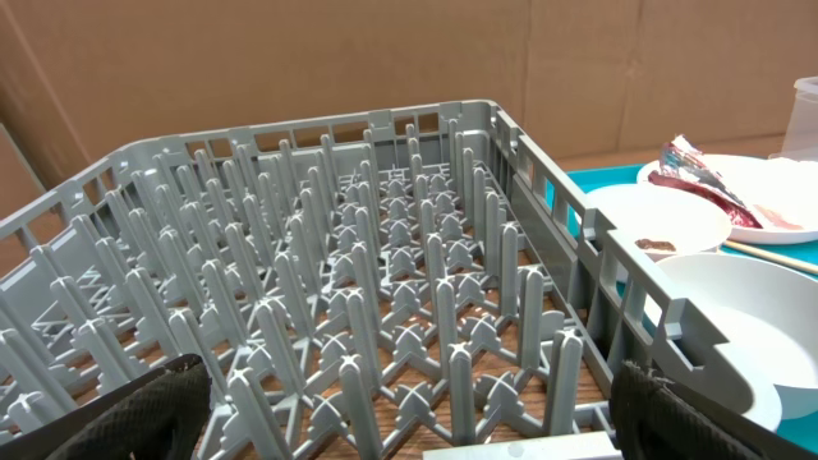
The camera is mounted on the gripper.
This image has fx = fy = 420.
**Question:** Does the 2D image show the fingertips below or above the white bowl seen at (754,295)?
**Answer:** In the 2D image, the fingertips are below the white bowl seen at (754,295).

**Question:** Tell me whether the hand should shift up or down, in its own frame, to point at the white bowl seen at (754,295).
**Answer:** Go down.

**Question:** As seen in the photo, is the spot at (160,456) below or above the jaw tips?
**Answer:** The spot at (160,456) appears below the jaw tips in the photo.

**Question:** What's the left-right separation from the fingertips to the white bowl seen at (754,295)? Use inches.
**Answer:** Looks like 9.8in to the right.

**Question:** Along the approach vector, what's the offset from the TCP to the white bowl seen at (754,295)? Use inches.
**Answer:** About 6.9in, forward only.

